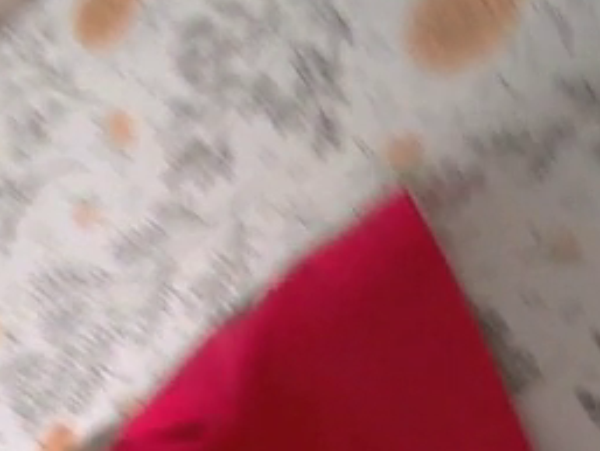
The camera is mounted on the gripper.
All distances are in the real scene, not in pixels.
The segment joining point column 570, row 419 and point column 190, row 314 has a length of 149 mm.
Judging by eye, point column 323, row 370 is 314 mm from the camera.
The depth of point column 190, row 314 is 364 mm.
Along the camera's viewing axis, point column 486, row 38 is 336 mm out.
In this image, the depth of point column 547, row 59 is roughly 322 mm.
